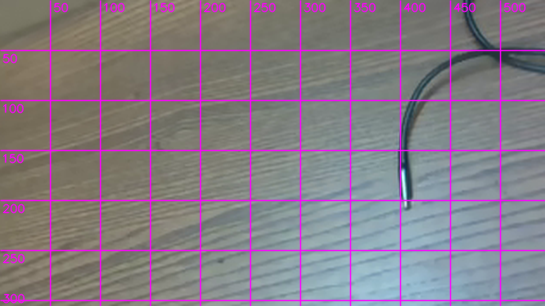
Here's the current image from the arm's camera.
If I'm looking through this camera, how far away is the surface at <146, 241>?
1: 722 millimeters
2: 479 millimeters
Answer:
2
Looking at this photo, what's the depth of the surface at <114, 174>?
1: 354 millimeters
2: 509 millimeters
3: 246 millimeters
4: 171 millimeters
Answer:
2
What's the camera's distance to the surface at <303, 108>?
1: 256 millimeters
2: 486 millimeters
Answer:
2
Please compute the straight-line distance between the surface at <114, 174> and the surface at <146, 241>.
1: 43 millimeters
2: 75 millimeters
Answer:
2
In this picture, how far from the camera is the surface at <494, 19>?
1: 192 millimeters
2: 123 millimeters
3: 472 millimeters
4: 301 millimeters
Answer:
3
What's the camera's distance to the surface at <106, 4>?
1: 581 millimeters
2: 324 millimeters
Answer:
1
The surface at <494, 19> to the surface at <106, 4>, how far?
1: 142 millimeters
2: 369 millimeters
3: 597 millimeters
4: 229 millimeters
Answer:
2
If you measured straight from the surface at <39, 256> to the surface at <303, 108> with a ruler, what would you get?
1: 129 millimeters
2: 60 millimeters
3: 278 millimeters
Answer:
3
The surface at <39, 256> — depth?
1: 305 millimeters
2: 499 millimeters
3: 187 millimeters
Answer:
2
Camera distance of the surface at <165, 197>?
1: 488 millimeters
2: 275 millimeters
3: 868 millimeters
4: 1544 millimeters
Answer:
1
